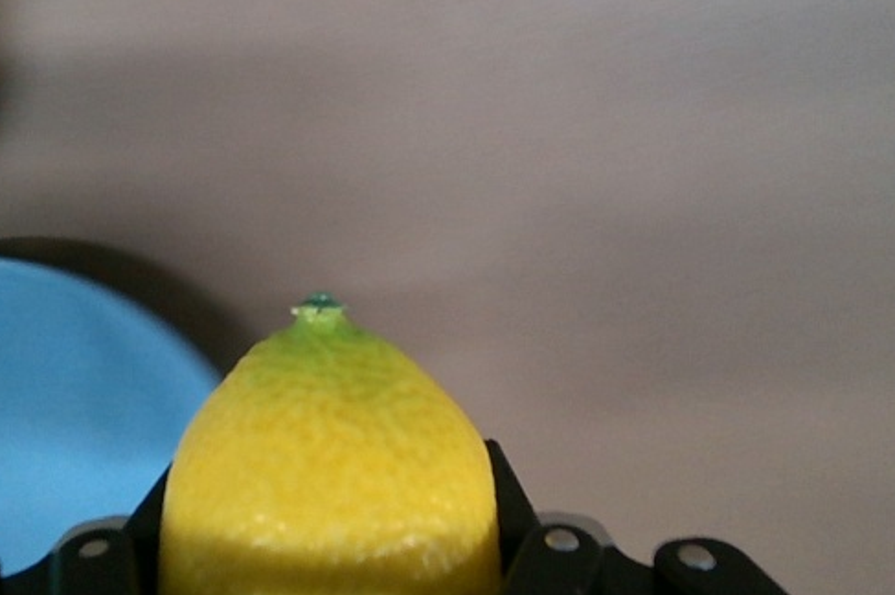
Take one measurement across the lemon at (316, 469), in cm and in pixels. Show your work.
Actual size ≈ 5.3 cm
Edges: (171, 469), (489, 469)
Size in the image = 489 − 171 = 318 px
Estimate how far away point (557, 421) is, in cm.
28.1
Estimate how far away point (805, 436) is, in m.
0.287
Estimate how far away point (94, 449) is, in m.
0.270
